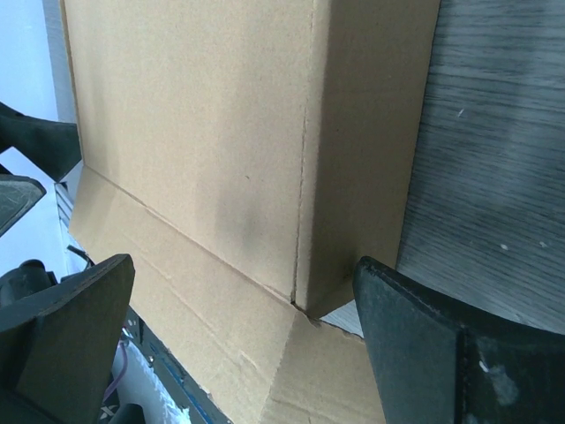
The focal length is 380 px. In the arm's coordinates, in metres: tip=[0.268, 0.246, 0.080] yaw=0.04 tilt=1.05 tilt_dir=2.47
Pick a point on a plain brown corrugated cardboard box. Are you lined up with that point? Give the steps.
Plain brown corrugated cardboard box: at (248, 99)
Spot straight below the gripper: (252, 259)
Error right in the image ≈ -0.002 m
Error up in the image ≈ 0.061 m
Image right, in the arm's axes = (cos(yaw), sin(yaw)) = (cos(0.04), sin(0.04)) = (0.999, 0.040)
Image up, in the arm's axes = (-sin(yaw), cos(yaw)) = (-0.040, 0.999)
Move = error right × image right + error up × image up = -0.002 × (0.999, 0.040) + 0.061 × (-0.040, 0.999) = (-0.004, 0.061) m
Target = tip + move = (0.268, 0.246) + (-0.004, 0.061) = (0.264, 0.307) m
Distance to move = √((-0.004)² + 0.061²) = 0.061 m
Lined up (within 0.02 m)? 0.061 ≥ 0.02, so no
